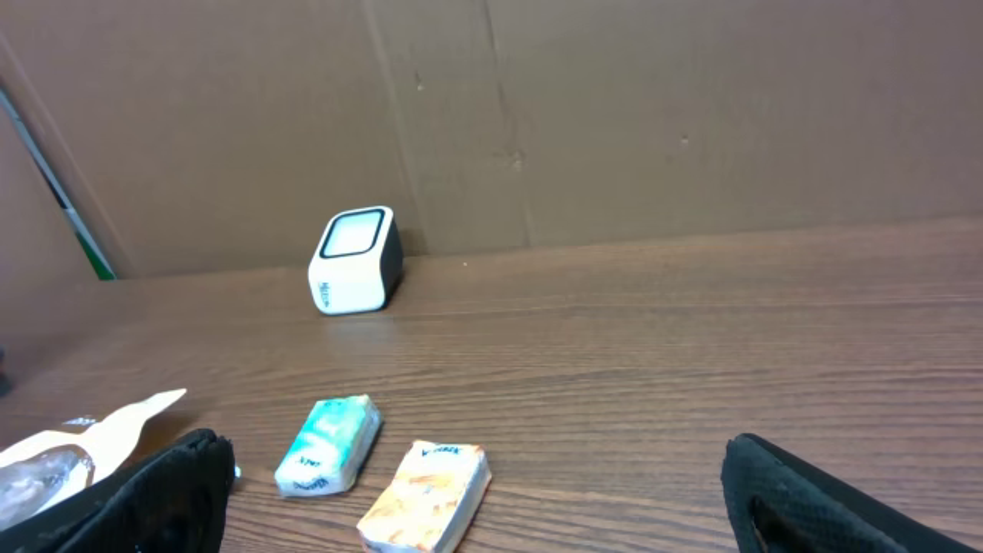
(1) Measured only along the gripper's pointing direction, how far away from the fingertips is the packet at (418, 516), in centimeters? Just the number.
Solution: 12.5
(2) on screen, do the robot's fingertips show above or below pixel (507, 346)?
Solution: below
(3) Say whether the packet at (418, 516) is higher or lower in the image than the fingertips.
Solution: lower
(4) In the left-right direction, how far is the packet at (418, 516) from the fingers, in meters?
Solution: 0.039 left
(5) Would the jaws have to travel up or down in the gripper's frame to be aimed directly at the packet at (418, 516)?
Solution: down
